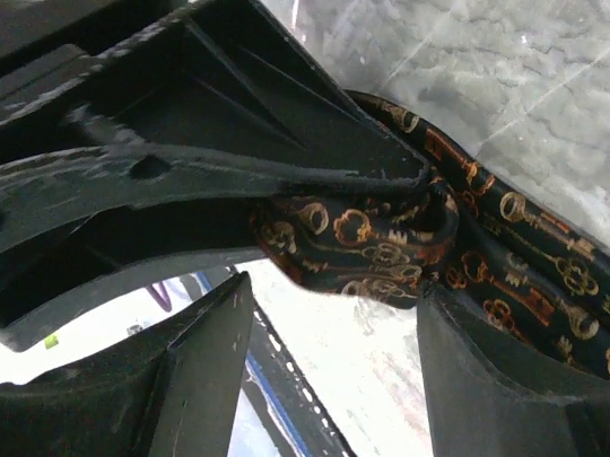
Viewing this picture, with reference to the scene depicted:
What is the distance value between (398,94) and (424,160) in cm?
2.8

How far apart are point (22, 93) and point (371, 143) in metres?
0.09

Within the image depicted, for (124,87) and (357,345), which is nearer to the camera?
(124,87)

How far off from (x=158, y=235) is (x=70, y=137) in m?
0.04

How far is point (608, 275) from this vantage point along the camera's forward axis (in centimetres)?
11.0

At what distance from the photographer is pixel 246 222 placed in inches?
6.10

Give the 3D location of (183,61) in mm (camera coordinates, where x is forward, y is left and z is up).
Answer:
(139, 33, 46)

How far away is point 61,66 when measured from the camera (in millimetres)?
114

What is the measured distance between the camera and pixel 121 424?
0.226ft

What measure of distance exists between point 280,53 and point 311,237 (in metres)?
0.06

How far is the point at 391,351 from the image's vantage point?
0.698ft

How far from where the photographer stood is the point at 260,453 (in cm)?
44.8

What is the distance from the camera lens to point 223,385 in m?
0.12

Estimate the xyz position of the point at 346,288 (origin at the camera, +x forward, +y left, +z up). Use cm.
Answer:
(14.6, -1.3, -1.8)

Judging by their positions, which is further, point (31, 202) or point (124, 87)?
point (124, 87)

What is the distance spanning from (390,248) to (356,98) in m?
0.07

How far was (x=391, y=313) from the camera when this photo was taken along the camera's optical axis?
20.3 cm

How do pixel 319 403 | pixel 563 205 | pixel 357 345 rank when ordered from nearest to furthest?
1. pixel 563 205
2. pixel 357 345
3. pixel 319 403

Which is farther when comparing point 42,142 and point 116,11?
point 116,11

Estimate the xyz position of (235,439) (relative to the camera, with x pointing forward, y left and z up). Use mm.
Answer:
(521, 71, -221)

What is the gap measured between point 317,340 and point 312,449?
0.358 feet

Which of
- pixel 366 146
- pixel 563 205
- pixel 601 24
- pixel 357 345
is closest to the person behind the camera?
pixel 601 24

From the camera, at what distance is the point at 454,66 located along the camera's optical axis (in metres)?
0.14
